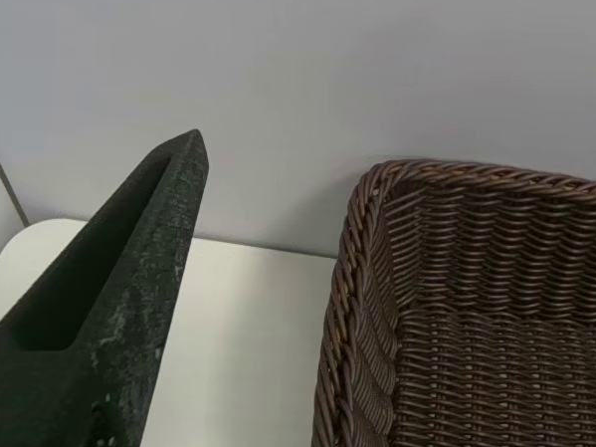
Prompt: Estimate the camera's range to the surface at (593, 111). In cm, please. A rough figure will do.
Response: 30 centimeters from the camera.

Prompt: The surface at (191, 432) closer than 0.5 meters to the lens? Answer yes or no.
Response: Yes

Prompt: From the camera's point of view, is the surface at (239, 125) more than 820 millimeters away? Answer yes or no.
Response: No

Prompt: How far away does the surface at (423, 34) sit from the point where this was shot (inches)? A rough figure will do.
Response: Its depth is about 11 inches.

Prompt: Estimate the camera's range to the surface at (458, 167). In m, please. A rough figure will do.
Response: About 0.34 meters from the camera.

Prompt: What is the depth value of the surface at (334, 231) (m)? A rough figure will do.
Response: Its depth is about 0.42 meters.

